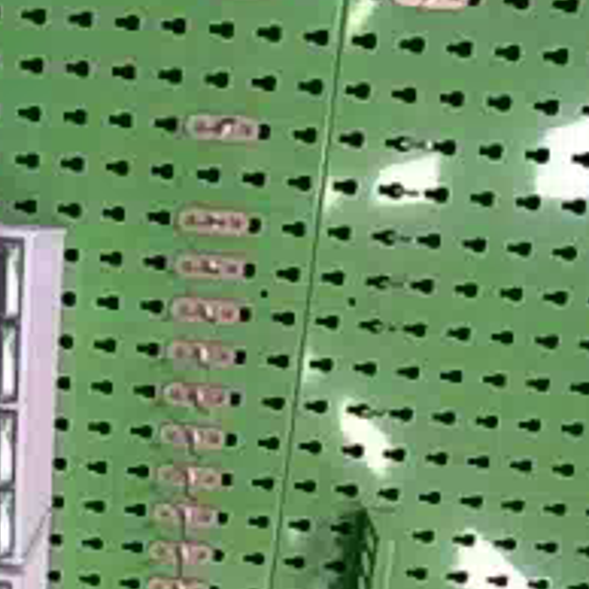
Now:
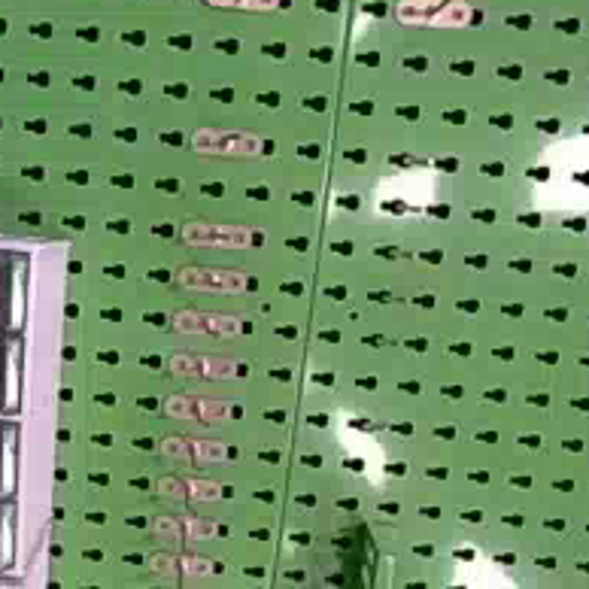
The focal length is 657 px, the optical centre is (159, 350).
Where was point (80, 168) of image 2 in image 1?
[75, 155]
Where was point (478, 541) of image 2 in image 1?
[478, 527]
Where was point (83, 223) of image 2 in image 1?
[79, 210]
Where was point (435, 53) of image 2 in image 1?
[432, 34]
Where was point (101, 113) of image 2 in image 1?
[96, 100]
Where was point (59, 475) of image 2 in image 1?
[58, 463]
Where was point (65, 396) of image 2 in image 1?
[62, 384]
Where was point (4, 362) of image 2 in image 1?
[0, 350]
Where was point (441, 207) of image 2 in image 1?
[439, 191]
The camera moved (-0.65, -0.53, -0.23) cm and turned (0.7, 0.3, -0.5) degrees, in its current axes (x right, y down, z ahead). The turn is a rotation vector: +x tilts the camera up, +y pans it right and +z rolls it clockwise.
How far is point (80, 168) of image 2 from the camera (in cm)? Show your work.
Match in image 1: (75, 155)
Lens distortion: small
Without the rotation = (75, 155) rotated by (-0.7, -0.3, 0.5) degrees = (73, 163)
Shift in x = 73 - 80 = -7 px, too small to triangulate
Estimated depth ≈ 71.9 cm
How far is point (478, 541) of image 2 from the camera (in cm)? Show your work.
Match in image 1: (478, 527)
Lens distortion: small
Without the rotation = (478, 527) rotated by (-0.7, -0.3, 0.5) degrees = (473, 538)
Shift in x = 473 - 478 = -5 px, too small to triangulate
Estimated depth ≈ 78.1 cm
